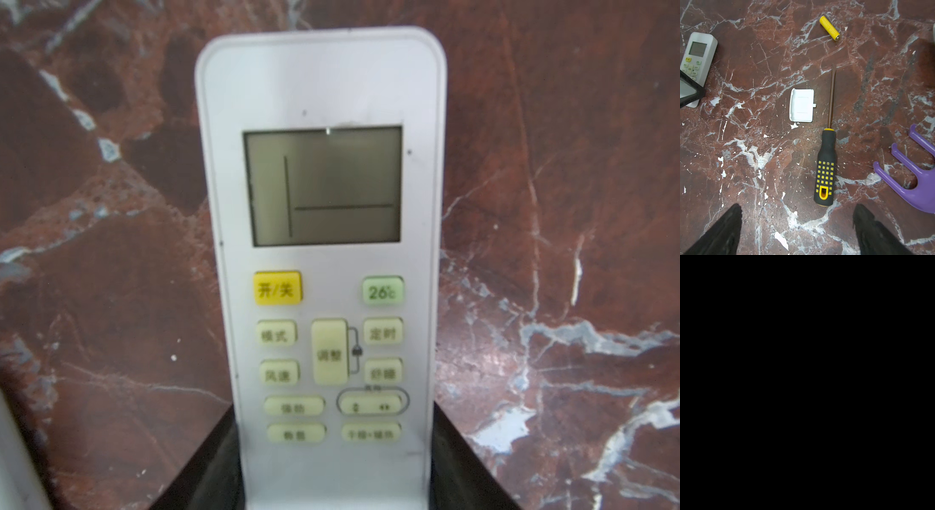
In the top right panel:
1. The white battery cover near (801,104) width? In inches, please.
It measures about 1.6 in.
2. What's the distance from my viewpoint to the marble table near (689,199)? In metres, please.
I'd say 0.252 m.
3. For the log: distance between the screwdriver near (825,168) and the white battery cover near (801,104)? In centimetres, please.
Best guess: 9.6 cm.
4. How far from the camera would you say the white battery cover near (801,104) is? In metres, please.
The camera is 0.225 m from the white battery cover near (801,104).
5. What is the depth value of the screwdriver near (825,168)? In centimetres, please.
The camera is 18.5 cm from the screwdriver near (825,168).
